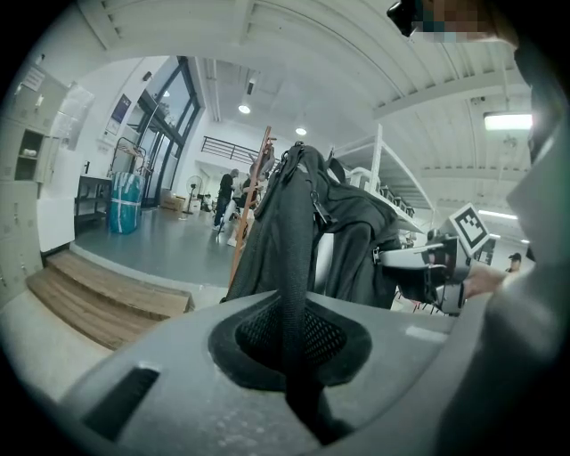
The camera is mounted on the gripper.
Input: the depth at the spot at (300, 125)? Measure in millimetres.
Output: 5275 millimetres from the camera.
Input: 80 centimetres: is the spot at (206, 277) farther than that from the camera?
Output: Yes.
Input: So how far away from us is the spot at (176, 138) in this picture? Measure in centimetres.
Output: I'd say 348.0 centimetres.
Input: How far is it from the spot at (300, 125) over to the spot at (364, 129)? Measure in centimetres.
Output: It's about 487.1 centimetres.
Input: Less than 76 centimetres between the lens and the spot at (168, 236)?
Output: No.
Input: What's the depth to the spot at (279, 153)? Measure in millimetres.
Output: Around 6301 millimetres.
